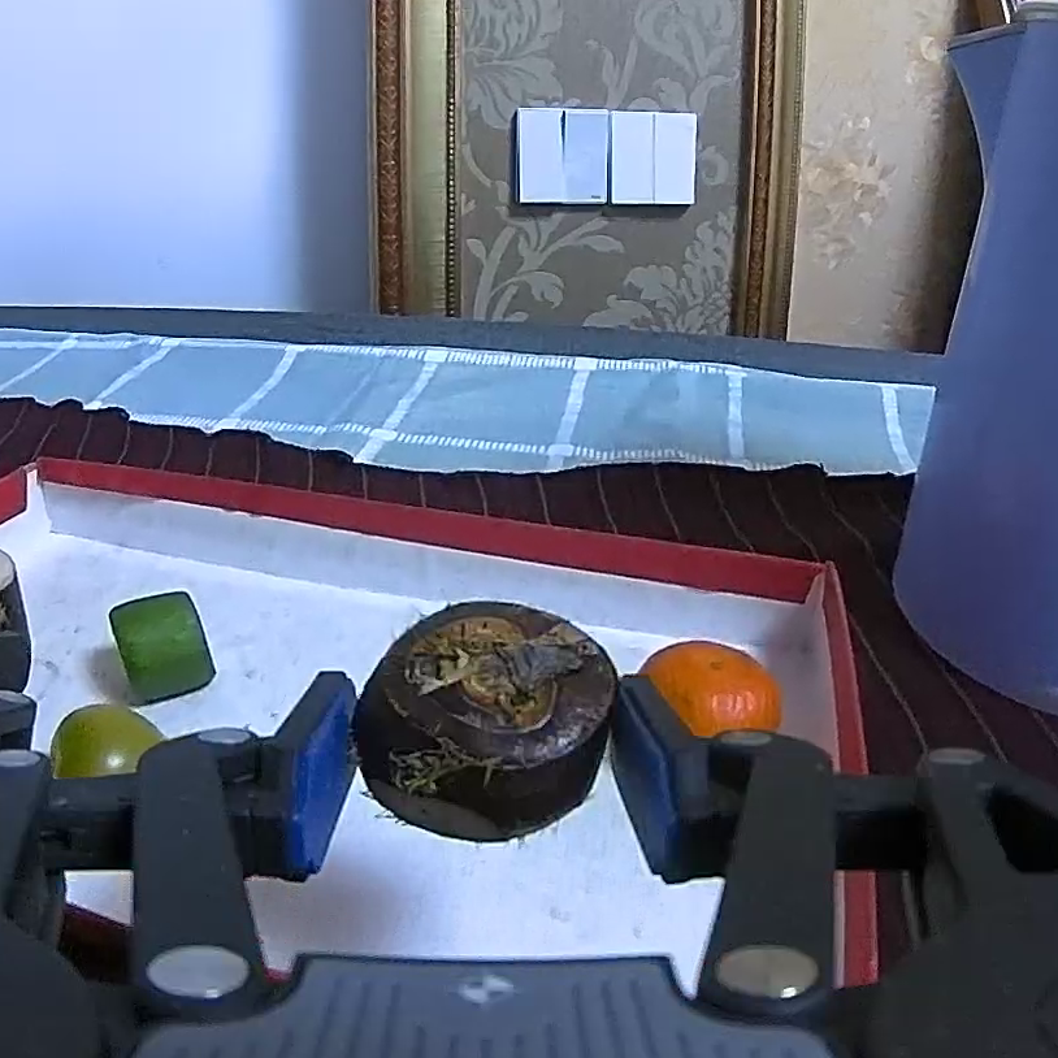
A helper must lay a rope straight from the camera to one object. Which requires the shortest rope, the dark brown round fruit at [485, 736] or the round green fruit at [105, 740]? the dark brown round fruit
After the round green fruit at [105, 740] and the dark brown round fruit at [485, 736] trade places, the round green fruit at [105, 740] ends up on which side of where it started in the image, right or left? right
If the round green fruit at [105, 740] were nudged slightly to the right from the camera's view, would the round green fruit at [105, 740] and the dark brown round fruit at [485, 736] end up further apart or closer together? closer together
